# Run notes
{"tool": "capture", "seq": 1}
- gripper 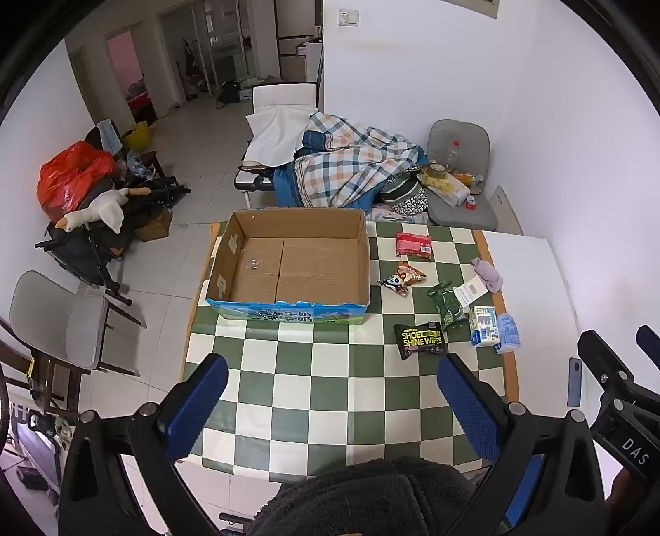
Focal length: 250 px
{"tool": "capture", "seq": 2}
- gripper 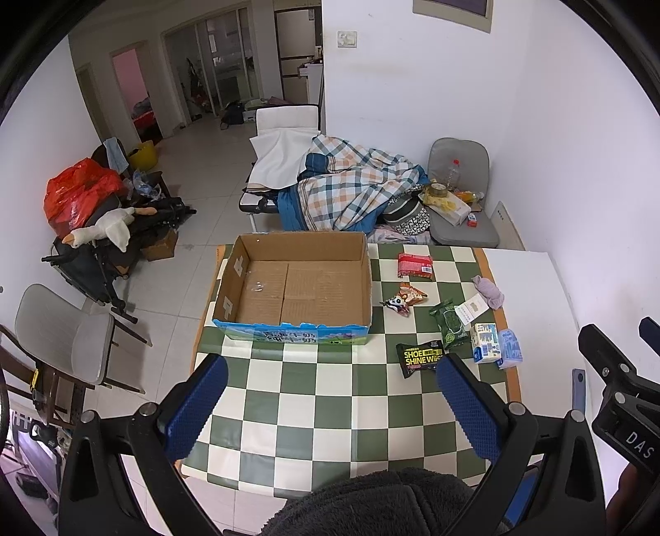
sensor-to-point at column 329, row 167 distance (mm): 1151
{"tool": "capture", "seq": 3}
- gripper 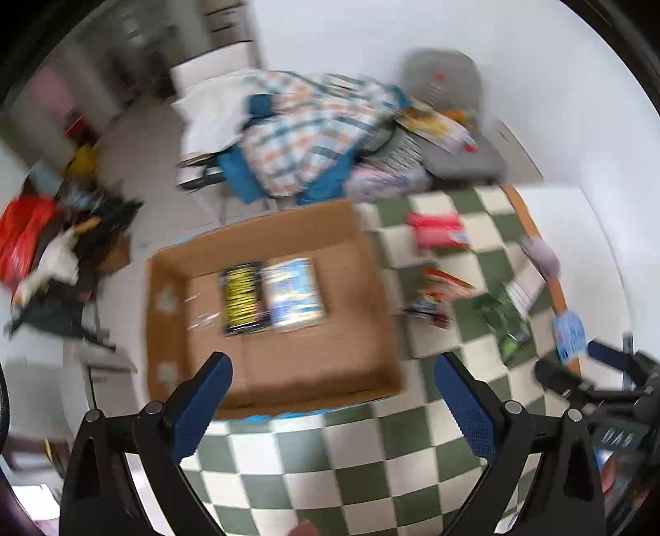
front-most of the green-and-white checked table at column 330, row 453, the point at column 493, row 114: green-and-white checked table at column 330, row 453
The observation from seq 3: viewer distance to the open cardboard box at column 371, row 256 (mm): 293
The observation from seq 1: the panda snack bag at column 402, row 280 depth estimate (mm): 559
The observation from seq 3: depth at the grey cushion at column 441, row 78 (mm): 718
